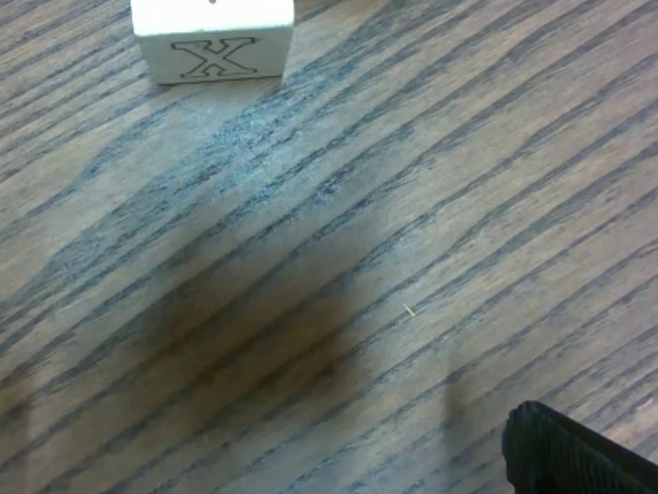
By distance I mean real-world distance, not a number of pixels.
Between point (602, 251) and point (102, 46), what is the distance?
129 mm

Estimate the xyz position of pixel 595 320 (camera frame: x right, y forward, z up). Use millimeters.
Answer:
(63, 134, -17)

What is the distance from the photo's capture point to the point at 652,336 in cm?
13.7

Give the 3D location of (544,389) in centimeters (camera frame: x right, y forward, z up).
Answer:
(5.0, 13.2, -3.4)

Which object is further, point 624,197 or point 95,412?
point 624,197

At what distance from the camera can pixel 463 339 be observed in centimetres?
12.9

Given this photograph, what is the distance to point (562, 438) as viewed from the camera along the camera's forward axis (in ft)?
0.278

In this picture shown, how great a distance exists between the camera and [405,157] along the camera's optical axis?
128 mm

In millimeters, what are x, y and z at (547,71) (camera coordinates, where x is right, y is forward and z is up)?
(52, 134, 43)

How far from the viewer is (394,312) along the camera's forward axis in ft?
0.415

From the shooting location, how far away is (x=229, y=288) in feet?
0.394

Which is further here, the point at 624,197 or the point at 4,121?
the point at 624,197

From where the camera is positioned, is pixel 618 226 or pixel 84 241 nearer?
pixel 84 241

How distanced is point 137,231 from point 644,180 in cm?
12.2

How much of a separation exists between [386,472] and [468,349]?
0.034 m

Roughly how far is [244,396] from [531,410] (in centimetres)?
6.0

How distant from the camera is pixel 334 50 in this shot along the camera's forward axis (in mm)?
125

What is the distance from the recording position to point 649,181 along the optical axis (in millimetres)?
137

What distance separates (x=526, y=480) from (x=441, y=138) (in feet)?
0.244

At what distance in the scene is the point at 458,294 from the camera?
0.423 ft

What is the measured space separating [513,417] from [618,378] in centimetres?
5.0
